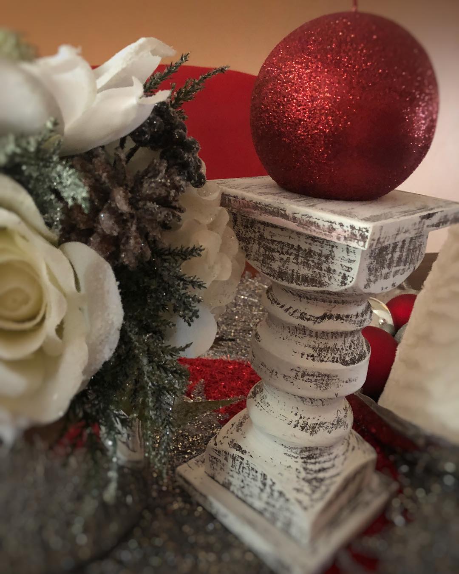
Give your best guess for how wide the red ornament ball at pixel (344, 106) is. 0.094 meters.
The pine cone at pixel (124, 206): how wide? 0.058 meters.
